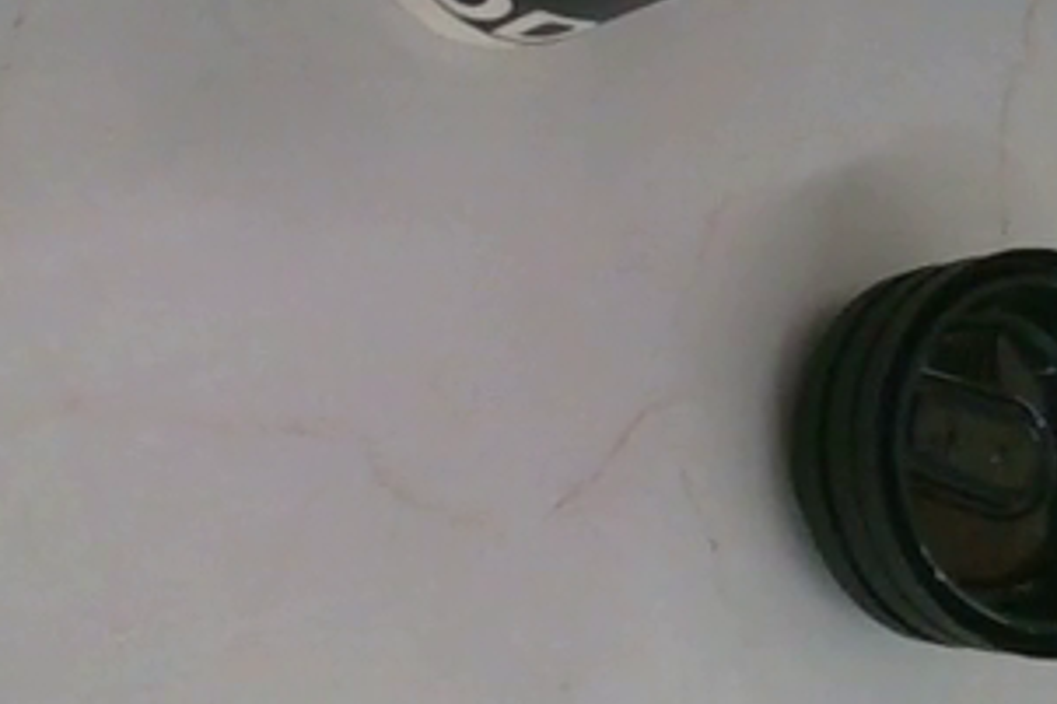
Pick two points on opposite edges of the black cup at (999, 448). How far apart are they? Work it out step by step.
Actual size: about 8.5 cm
Opposite edges: (999, 257), (999, 649)
Size in the image = 649 - 257 = 392 px
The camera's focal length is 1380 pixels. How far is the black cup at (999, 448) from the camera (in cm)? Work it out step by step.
Distance from the camera = focal length * actual size / size in the image = 1380 * 8.5 / 392 = 29.9 cm
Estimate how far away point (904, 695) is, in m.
0.335
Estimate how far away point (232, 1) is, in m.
0.272
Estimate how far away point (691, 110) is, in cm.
32.6
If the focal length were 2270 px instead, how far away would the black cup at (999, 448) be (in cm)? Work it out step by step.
Distance from the camera = focal length * actual size / size in the image = 2270 * 8.5 / 392 = 49.2 cm
